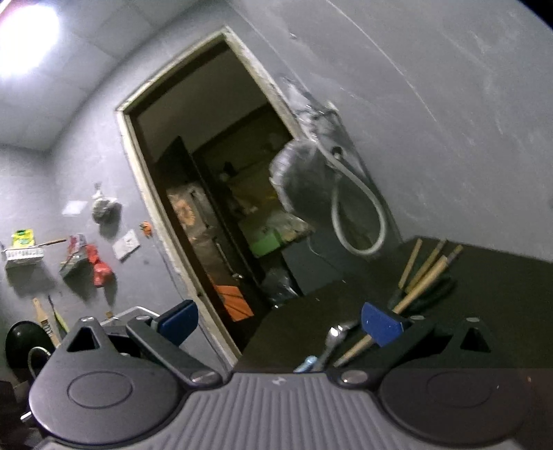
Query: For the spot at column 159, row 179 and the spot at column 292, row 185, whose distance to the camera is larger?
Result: the spot at column 159, row 179
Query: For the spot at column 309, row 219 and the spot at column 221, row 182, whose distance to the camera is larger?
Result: the spot at column 221, row 182
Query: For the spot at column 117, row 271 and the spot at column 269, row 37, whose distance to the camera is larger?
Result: the spot at column 117, row 271
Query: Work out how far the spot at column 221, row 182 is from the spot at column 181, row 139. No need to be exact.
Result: 60cm
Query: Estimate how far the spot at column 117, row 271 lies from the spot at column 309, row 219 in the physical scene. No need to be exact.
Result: 101cm
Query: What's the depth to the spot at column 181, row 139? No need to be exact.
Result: 186cm
